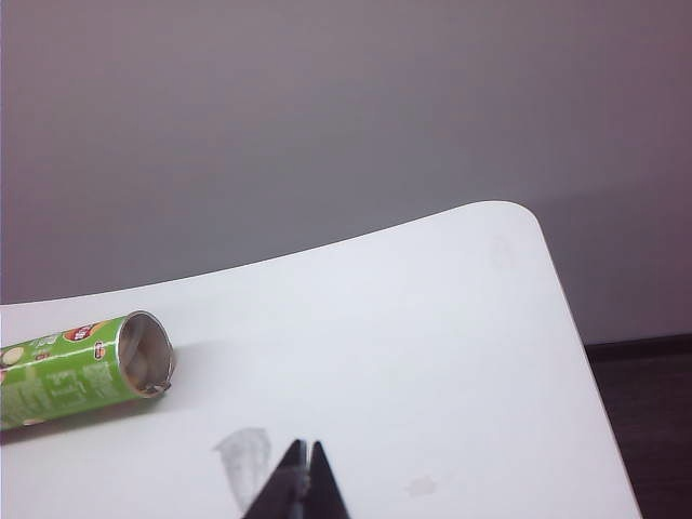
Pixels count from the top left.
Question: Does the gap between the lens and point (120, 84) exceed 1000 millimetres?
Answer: No

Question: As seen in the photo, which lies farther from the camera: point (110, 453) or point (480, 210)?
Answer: point (480, 210)

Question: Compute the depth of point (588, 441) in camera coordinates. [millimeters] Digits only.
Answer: 284

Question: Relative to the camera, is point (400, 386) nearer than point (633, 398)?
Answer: Yes

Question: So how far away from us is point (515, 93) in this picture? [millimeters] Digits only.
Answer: 710

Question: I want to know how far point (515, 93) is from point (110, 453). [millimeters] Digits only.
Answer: 660

